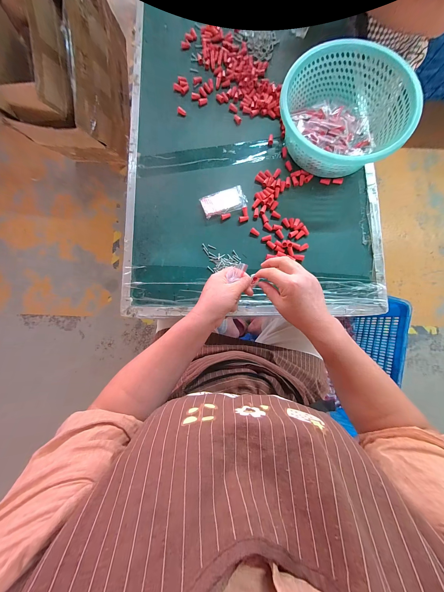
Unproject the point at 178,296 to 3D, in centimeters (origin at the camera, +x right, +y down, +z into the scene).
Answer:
(-10.0, 0.1, 48.3)

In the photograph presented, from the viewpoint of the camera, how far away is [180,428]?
7.95 inches

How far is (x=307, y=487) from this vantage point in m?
0.165

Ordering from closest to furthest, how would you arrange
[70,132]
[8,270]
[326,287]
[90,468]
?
[90,468], [326,287], [70,132], [8,270]

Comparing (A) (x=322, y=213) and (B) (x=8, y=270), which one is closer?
(A) (x=322, y=213)

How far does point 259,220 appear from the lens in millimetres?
498

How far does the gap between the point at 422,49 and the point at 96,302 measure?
1672mm

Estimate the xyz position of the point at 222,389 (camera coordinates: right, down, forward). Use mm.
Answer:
(0, 148, 331)

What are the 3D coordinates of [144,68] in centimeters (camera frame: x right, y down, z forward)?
(-21.0, -61.6, 56.5)

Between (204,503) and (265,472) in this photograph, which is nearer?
(204,503)

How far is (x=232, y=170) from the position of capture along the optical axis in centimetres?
51.4

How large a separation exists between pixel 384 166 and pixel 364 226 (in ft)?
3.952

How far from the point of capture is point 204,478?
0.162 m

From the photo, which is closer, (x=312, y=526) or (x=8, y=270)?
(x=312, y=526)

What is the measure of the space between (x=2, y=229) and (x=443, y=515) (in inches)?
77.58

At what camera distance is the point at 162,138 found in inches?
21.20

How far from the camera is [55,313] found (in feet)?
4.107

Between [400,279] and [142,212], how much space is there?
1.477m

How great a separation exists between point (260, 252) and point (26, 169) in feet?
5.415

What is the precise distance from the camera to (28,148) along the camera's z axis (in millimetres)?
1247

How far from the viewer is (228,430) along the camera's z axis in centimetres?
19.2

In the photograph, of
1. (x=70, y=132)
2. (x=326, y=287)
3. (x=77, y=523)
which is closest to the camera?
(x=77, y=523)

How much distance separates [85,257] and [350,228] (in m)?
1.394
